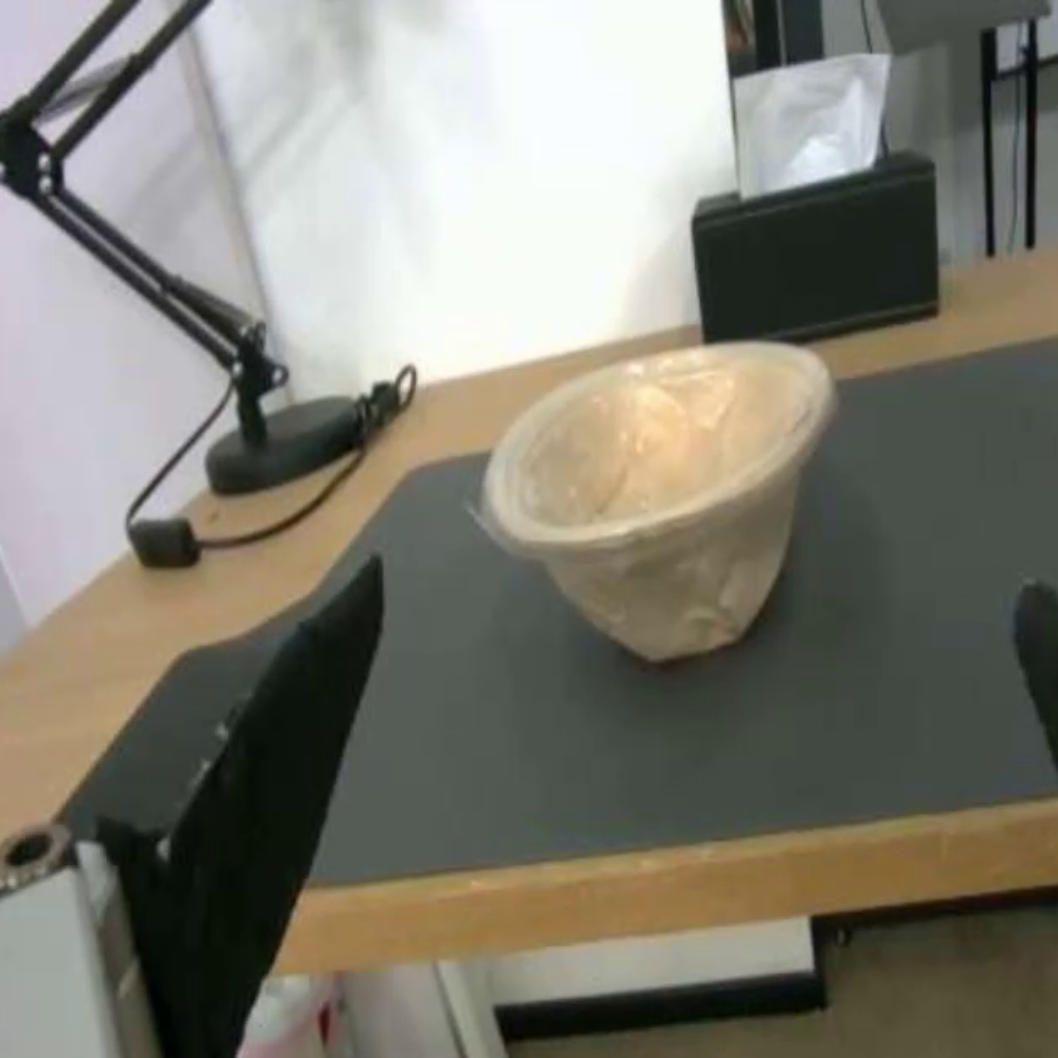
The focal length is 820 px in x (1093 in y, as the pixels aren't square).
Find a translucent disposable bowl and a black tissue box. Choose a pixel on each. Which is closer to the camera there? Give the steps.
Translucent disposable bowl: at (643, 479), depth ≈ 42.2 cm
Black tissue box: at (822, 259), depth ≈ 67.7 cm
Depths: 42.2 < 67.7
Answer: translucent disposable bowl
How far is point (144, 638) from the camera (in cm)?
50.7
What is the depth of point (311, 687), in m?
0.10
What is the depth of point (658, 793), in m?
0.30
